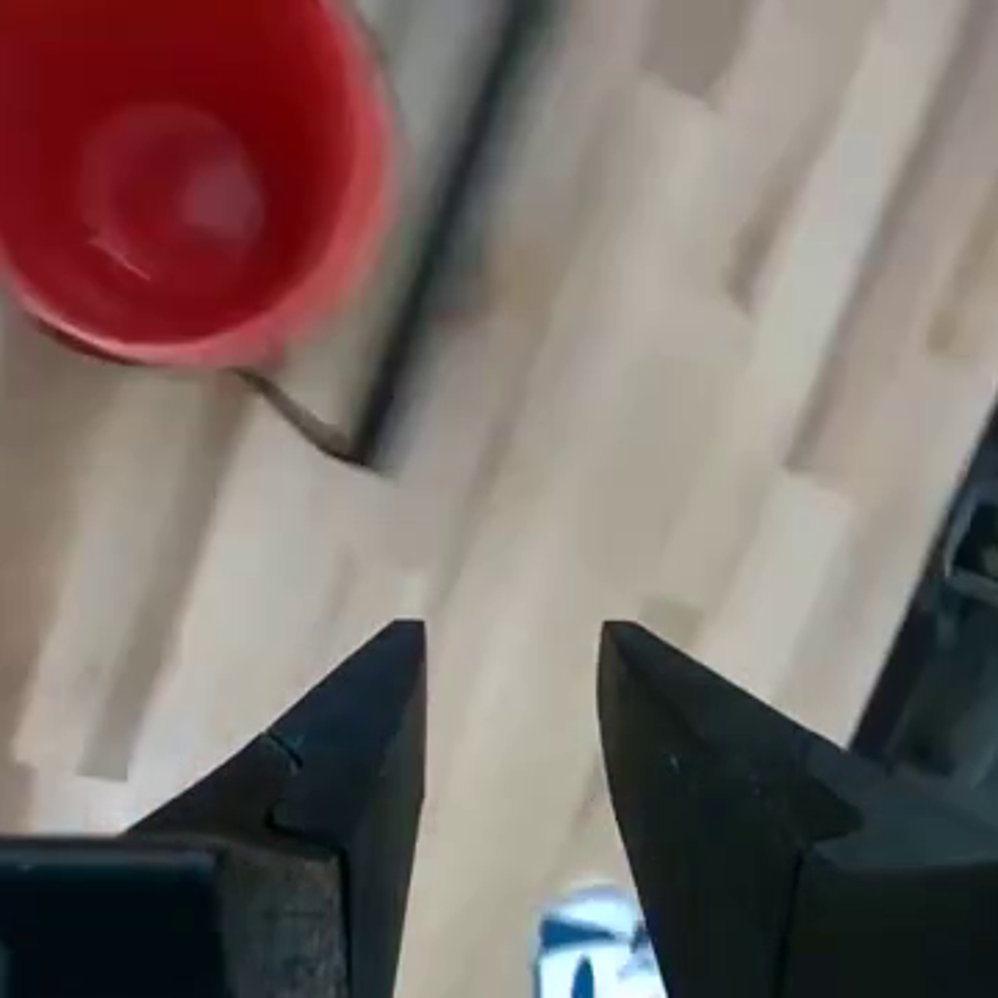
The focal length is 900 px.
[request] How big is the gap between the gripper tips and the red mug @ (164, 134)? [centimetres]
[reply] about 23.5 centimeters
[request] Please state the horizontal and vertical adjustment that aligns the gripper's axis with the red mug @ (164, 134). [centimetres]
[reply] 9.7 centimeters to the left; 6.9 centimeters up
